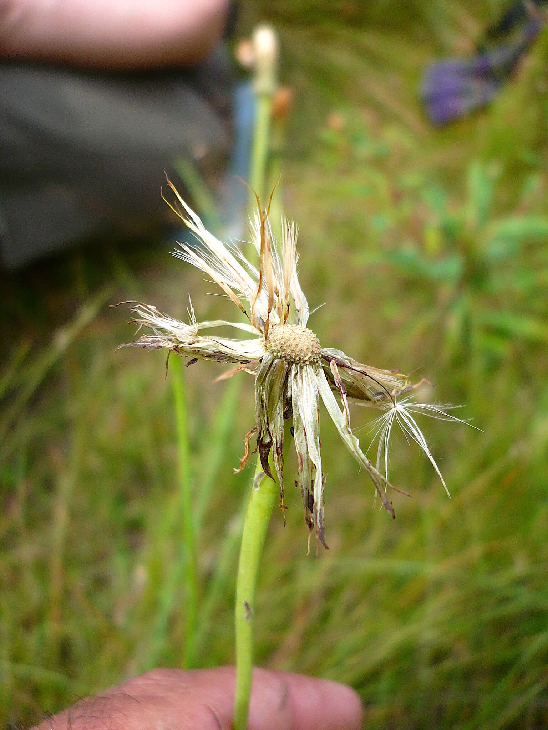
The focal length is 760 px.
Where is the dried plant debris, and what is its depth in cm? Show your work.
Location: (284, 358)
Edge pixels: (170, 183), (392, 516)
Size in pixels = √((392 - 170)² + (516 - 183)²) = 400 px
True size ≈ 6.9 cm
Distance from the camera = focal length × true size / size in pixels = 760 × 6.9 / 400 = 13.1 cm
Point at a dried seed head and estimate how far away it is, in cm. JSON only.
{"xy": [294, 344], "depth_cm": 12.5}
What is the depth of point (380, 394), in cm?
13.5
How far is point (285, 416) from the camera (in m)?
0.127
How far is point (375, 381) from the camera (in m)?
0.133
